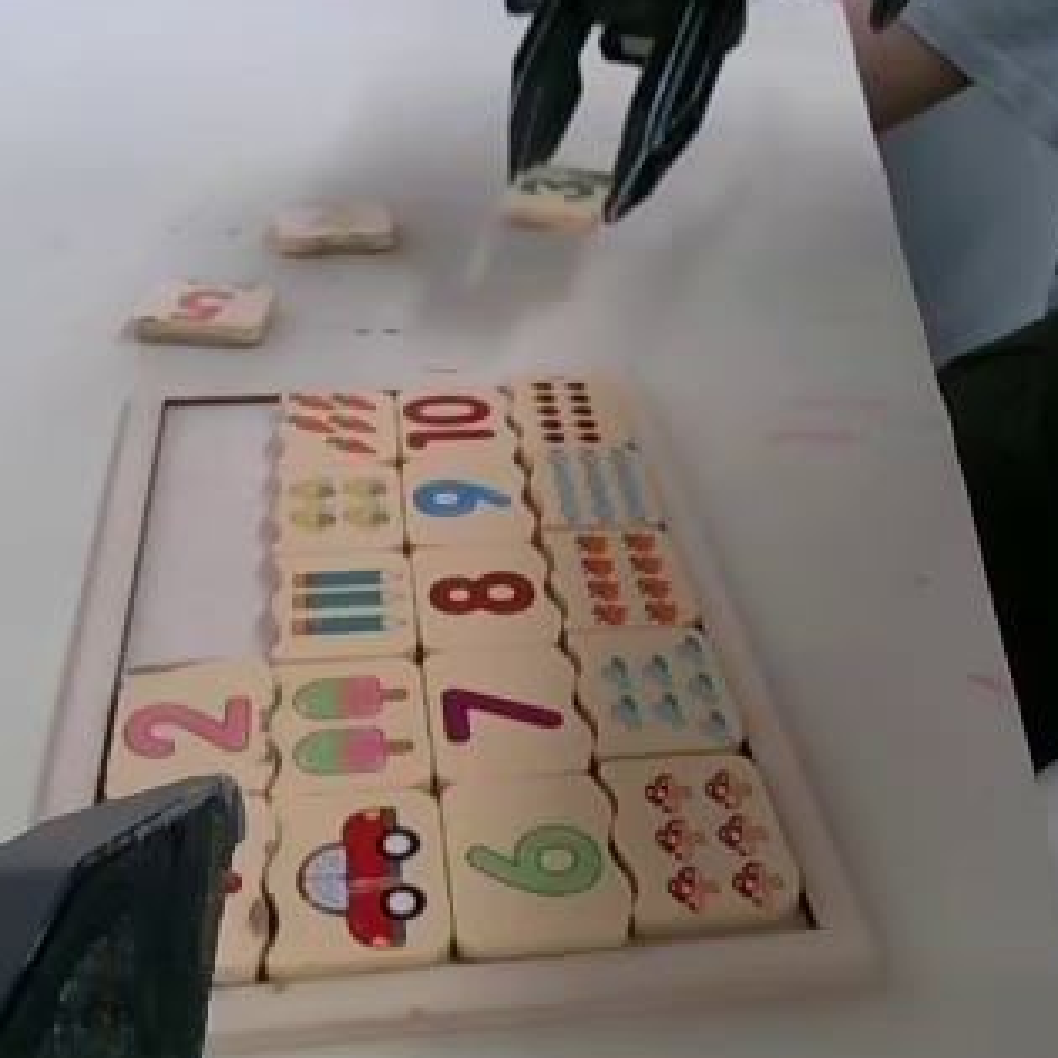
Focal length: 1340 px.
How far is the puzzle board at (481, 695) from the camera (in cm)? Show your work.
Physical span: about 13.2 cm
Edges: (51, 739), (756, 667)
Apparent span = sqrt((756 - 51)^2 + (739 - 667)^2) = 709 px
Depth = focal length * physical span / apparent span = 1340 * 13.2 / 709 = 24.9 cm
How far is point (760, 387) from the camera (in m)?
0.361
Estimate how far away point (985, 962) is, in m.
0.212
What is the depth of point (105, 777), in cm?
22.7
